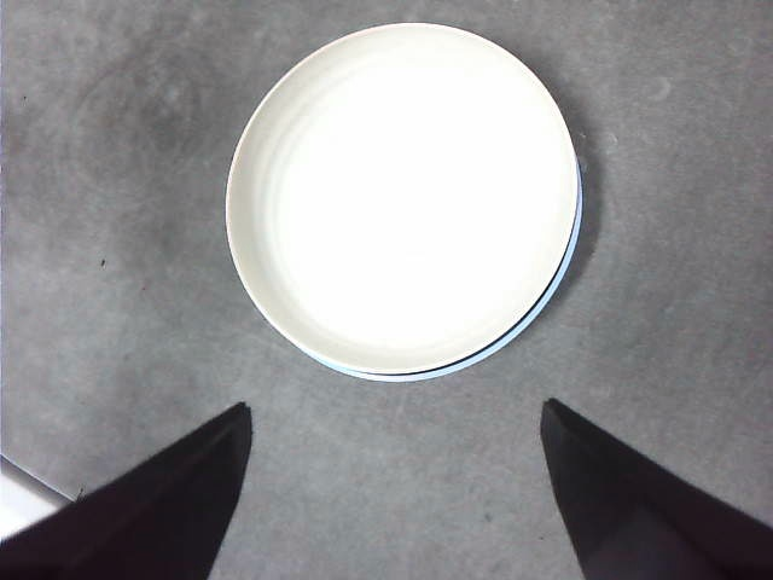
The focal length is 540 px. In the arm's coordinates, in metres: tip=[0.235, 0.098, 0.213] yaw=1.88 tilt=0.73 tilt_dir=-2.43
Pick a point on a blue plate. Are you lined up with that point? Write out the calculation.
Blue plate: pixel (568, 259)
Spot straight below the gripper: (508, 439)
Error right in the image ≈ 0.039 m
Error up in the image ≈ 0.092 m
Image right, in the arm's axes = (cos(yaw), sin(yaw)) = (cos(1.88), sin(1.88)) = (-0.304, 0.953)
Image up, in the arm's axes = (-sin(yaw), cos(yaw)) = (-0.953, -0.304)
Move = error right × image right + error up × image up = 0.039 × (-0.304, 0.953) + 0.092 × (-0.953, -0.304) = (-0.100, 0.009) m
Target = tip + move = (0.235, 0.098) + (-0.100, 0.009) = (0.135, 0.107) m
Distance to move = √((-0.100)² + 0.009²) = 0.100 m
Lined up (within 0.02 m)? 0.100 ≥ 0.02, so no
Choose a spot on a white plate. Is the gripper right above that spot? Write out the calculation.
White plate: pixel (405, 199)
Spot straight below the gripper: (508, 439)
Error right in the image ≈ -0.055 m
Error up in the image ≈ 0.144 m
Image right, in the arm's axes = (cos(yaw), sin(yaw)) = (cos(1.88), sin(1.88)) = (-0.304, 0.953)
Image up, in the arm's axes = (-sin(yaw), cos(yaw)) = (-0.953, -0.304)
Move = error right × image right + error up × image up = -0.055 × (-0.304, 0.953) + 0.144 × (-0.953, -0.304) = (-0.121, -0.096) m
Target = tip + move = (0.235, 0.098) + (-0.121, -0.096) = (0.114, 0.002) m
Distance to move = √((-0.121)² + (-0.096)²) = 0.154 m
Lined up (within 0.02 m)? 0.154 ≥ 0.02, so no
